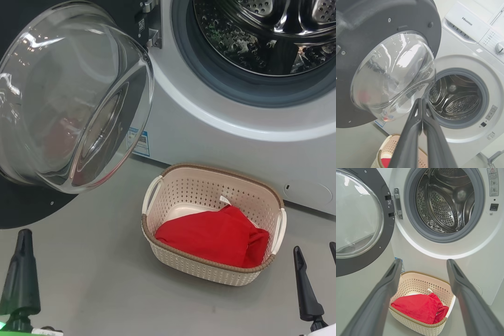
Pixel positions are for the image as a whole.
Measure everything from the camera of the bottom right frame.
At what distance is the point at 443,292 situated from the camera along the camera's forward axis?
0.53 metres

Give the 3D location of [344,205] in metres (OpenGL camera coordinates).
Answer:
(-0.234, 0.144, -0.346)

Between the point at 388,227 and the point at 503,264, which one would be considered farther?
the point at 388,227

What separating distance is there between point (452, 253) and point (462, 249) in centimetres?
5.0

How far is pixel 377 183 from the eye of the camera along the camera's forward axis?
40.7 centimetres

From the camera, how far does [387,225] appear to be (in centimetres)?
48.9

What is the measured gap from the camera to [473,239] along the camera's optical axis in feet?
1.38

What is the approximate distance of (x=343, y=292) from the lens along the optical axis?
2.143 feet

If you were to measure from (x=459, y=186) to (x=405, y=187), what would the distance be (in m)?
0.36

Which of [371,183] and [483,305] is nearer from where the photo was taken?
[483,305]

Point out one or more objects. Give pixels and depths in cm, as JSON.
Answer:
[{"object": "cream basket", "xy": [415, 282], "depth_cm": 59.2}, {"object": "red clothes", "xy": [420, 308], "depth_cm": 45.2}, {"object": "washing machine", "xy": [499, 244], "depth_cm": 37.0}]

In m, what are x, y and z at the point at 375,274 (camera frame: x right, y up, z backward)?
(-0.300, -0.152, -0.772)

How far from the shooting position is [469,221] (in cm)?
39.3

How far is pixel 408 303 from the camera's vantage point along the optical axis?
47.2cm

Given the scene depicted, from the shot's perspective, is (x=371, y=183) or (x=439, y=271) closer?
(x=371, y=183)

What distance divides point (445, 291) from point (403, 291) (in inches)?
8.25

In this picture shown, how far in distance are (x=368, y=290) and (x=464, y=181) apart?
814 mm

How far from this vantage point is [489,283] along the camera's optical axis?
1.501 ft
